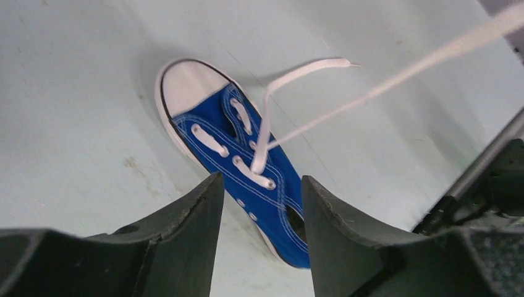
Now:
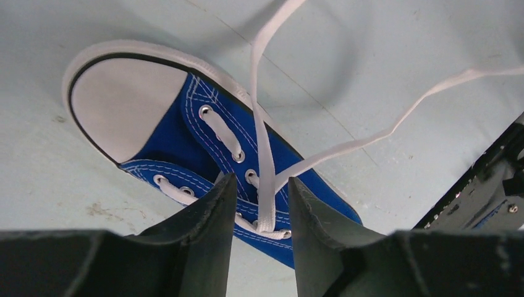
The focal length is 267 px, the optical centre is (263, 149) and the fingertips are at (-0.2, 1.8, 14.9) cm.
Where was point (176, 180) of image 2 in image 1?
[207, 130]
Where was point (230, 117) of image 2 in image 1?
[247, 109]
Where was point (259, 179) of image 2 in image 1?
[257, 146]
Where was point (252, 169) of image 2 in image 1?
[254, 141]
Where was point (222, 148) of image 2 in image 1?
[240, 122]
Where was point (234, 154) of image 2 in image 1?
[246, 129]
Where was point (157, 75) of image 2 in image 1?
[215, 76]
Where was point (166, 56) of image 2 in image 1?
[221, 72]
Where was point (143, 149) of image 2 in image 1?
[193, 109]
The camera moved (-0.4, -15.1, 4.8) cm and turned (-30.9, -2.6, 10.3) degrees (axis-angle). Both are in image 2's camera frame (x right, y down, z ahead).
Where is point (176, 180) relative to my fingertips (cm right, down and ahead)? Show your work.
Match in image 1: (207, 130)
Lens distortion: small
With the camera's turn undone = (207, 130) rotated by (30.9, 2.6, -10.3) degrees = (192, -23)
Shift in y = -23 - 180 = -203 px
Pixels from centre = -23 - 149 = -172 px
Depth = (focal length × move down - pixels from centre × move ahead) / shift = (267 × (-15.1) - (-172) × 4.8) / (-203) = (-4031.7 - (-825.6)) / (-203) = -3206.1 / (-203) = 15.8 cm
Right of the camera = (x - centre x) × depth / focal length = (176 - 263) × 15.8 / 267 = -5.1 cm
Down from the camera = (y - centre y) × depth / focal length = (180 - 149) × 15.8 / 267 = 1.8 cm
Offset = (right, down, depth) - fingertips = (-5.1, 1.8, 15.8) - (-0.2, 1.8, 14.9) = (-4.9, 0.0, 0.9) cm
If I closed now, would that point be between the fingertips? maybe
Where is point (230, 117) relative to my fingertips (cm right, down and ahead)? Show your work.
Match in image 1: (247, 109)
Lens distortion: small
With the camera's turn undone = (247, 109) rotated by (30.9, 2.6, -10.3) degrees = (232, -65)
Shift in y = -65 - 117 = -182 px
Pixels from centre = -65 - 149 = -214 px
Depth = (focal length × move down - pixels from centre × move ahead) / shift = (267 × (-15.1) - (-214) × 4.8) / (-182) = (-4031.7 - (-1027.2)) / (-182) = -3004.5 / (-182) = 16.5 cm
Right of the camera = (x - centre x) × depth / focal length = (230 - 263) × 16.5 / 267 = -2.0 cm
Down from the camera = (y - centre y) × depth / focal length = (117 - 149) × 16.5 / 267 = -2.0 cm
Offset = (right, down, depth) - fingertips = (-2.0, -2.0, 16.5) - (-0.2, 1.8, 14.9) = (-1.8, -3.8, 1.6) cm
If I closed now, would that point be between the fingertips? no
